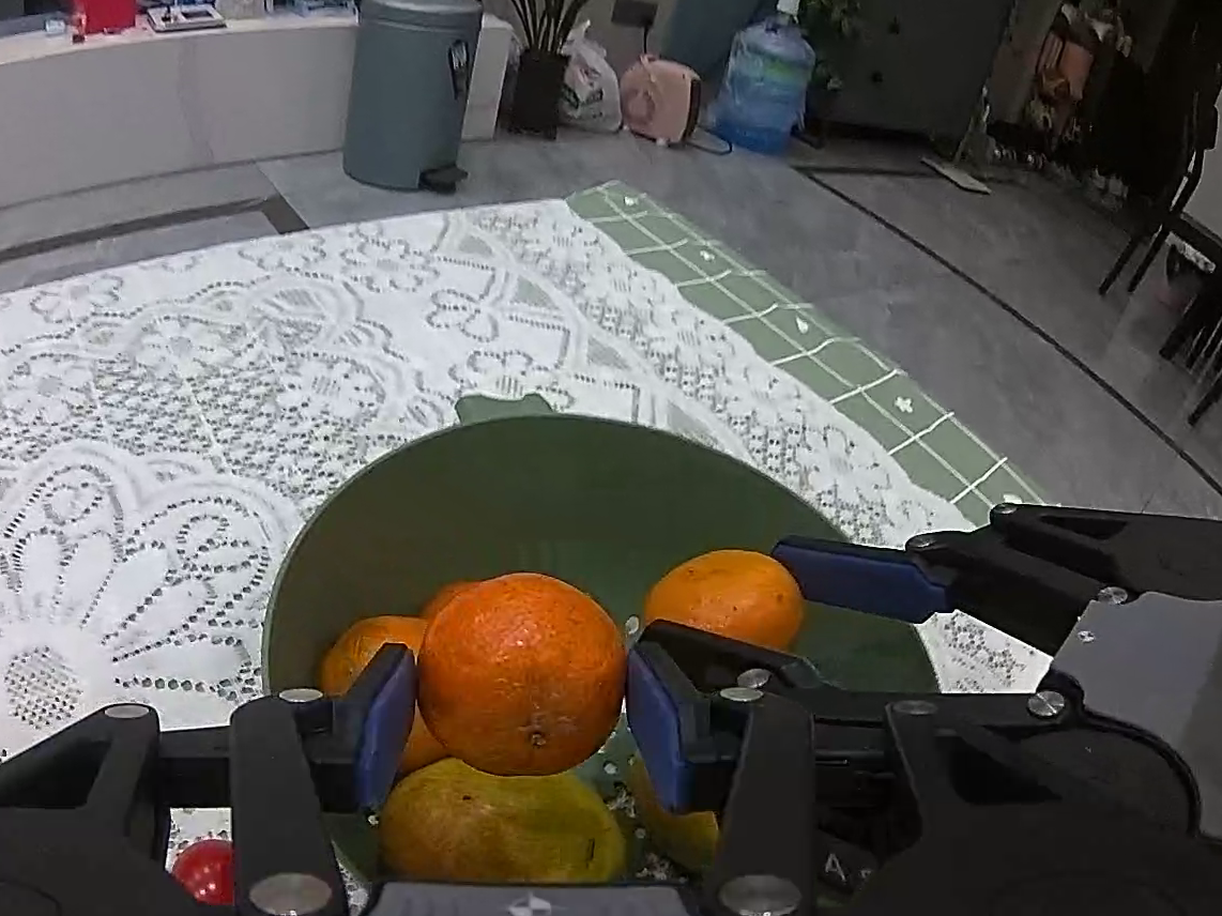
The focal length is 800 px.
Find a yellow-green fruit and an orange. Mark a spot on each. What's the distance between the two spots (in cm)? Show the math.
Yellow-green fruit: pixel (456, 823), depth: about 18.9 cm
Orange: pixel (521, 663), depth: about 13.8 cm
Difference across the image: about 5.8 cm
Depth difference = 18.9 - 13.8 = 5.1 cm
Distance = sqrt(difference across the image^2 + depth difference^2) = sqrt(5.8^2 + 5.1^2) = 7.7 cm
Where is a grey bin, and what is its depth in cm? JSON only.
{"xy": [414, 35], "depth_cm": 135.1}
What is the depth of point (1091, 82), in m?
3.589
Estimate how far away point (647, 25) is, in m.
2.173
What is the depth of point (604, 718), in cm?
14.2
